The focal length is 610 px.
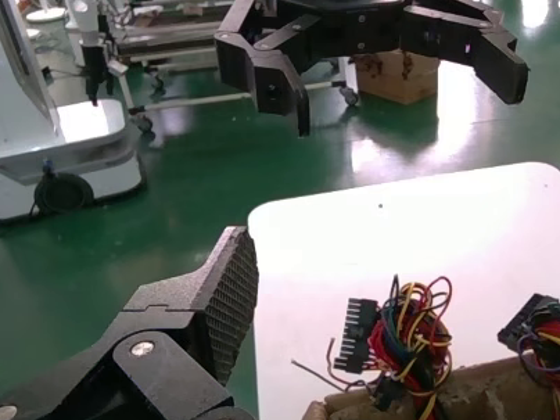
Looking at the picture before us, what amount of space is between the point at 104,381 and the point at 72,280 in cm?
177.4

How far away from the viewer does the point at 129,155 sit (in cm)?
204.3

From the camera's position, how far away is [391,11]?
0.324m

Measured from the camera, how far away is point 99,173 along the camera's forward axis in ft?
6.680

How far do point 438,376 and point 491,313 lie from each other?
1.534ft

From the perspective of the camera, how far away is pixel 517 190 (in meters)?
1.004

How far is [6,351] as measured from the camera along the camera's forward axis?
1589mm

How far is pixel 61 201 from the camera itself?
202.5 cm

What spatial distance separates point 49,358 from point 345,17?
56.18 inches

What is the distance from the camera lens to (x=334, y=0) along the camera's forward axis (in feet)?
1.085

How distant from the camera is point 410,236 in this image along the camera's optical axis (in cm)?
94.3

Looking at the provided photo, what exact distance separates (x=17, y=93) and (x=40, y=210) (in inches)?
17.34

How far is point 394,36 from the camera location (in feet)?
1.102

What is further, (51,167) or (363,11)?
(51,167)

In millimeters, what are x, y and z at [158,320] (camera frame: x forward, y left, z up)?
(115, 21, -20)

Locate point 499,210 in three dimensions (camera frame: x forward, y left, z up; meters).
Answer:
(0.966, -0.367, 0.000)

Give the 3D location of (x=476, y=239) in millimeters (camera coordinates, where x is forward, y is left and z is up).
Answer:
(914, -308, -46)

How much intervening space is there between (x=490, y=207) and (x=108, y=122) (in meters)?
1.324

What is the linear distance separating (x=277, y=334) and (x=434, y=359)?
0.475 m
